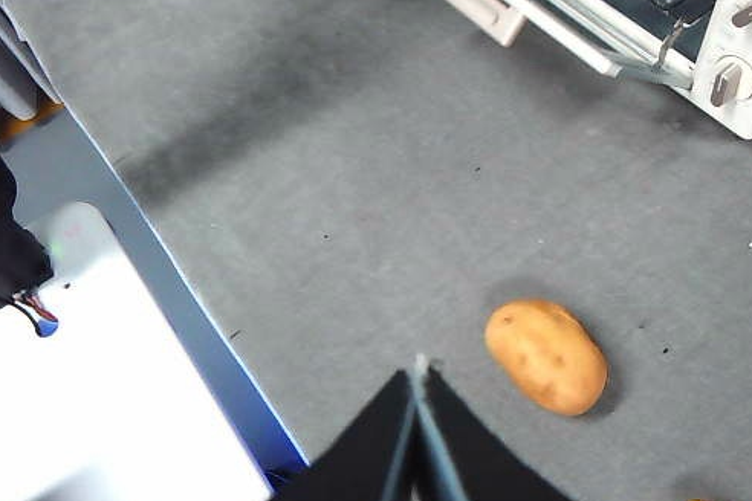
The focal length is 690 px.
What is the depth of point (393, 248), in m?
0.57
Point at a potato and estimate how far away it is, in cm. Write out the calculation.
Position in the image: (540, 345)
Edges: (501, 307), (595, 401)
Apparent span = √((595 − 501)² + (401 − 307)²) = 133 px
Physical span ≈ 8.8 cm
Distance from the camera = focal length × physical span / apparent span = 690 × 8.8 / 133 = 45.7 cm
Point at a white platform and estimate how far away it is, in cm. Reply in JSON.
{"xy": [92, 422], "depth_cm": 51.6}
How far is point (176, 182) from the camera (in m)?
0.62
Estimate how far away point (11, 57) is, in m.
1.50
